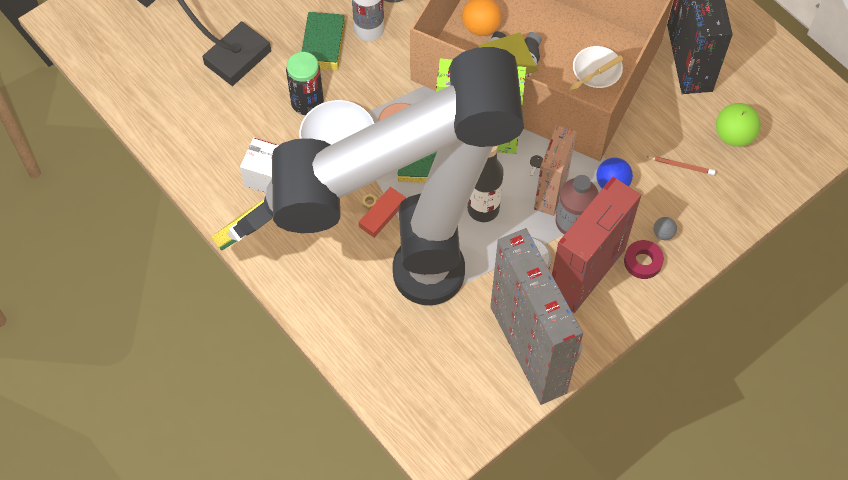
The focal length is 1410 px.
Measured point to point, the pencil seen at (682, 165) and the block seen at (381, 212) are 0.57 meters apart.
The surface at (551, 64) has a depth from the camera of 2.74 meters.
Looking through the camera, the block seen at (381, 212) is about 2.58 meters away.
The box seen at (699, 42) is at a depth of 2.56 meters.
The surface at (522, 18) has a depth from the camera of 2.79 meters.
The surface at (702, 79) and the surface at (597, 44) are 0.22 meters apart.
